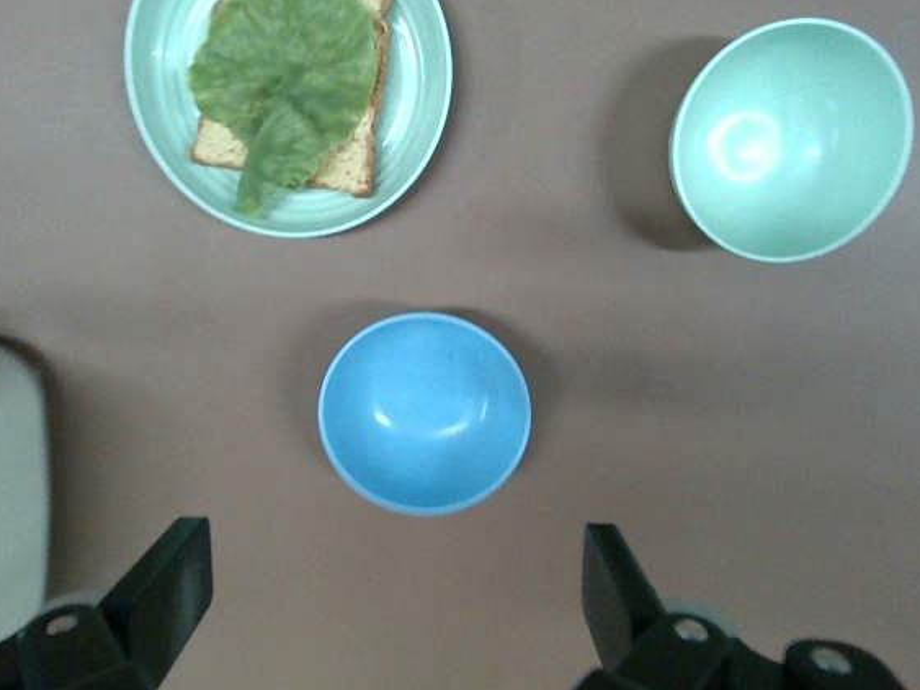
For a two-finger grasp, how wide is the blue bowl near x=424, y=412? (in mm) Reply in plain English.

Width-wise, the blue bowl near x=424, y=412 comes in at 136 mm.

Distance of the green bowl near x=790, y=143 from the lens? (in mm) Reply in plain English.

Along the camera's viewing axis, the green bowl near x=790, y=143 is 401 mm out.

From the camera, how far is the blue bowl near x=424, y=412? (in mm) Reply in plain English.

The camera's distance to the blue bowl near x=424, y=412 comes out to 451 mm.

